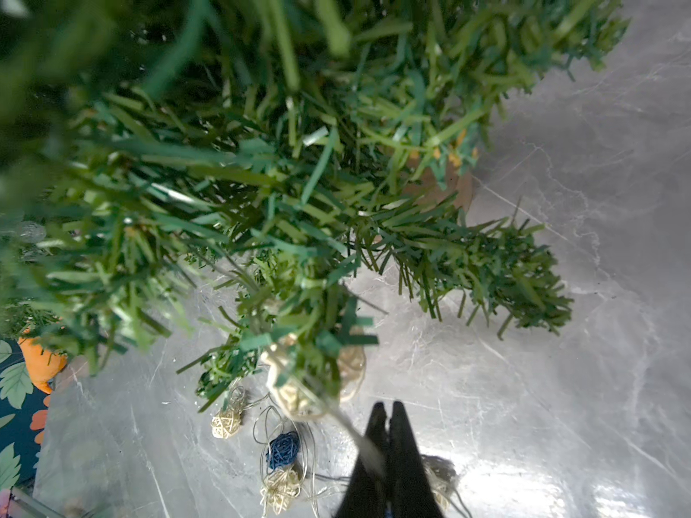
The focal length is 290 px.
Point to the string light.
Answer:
[283,451]

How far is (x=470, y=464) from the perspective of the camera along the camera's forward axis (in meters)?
0.21

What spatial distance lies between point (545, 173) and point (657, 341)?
13.0cm

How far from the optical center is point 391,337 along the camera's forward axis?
263 mm

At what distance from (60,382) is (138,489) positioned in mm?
312

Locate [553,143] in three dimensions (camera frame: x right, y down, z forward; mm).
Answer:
(167, -86, 212)

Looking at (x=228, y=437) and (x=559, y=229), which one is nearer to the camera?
(x=559, y=229)

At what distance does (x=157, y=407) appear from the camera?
43.7 cm

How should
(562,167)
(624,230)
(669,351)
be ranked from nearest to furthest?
1. (669,351)
2. (624,230)
3. (562,167)

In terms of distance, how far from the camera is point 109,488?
1.532 ft

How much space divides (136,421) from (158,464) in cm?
7.6

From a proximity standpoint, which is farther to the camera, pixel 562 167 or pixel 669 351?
pixel 562 167

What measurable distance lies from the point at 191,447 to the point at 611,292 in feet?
1.53

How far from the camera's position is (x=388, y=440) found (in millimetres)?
79

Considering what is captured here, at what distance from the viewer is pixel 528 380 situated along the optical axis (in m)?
0.20

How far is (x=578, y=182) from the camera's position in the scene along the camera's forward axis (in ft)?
0.65

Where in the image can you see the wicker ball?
(296, 396)

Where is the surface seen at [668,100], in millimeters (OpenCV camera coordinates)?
(228, -105, 175)

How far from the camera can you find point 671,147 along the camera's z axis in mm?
171
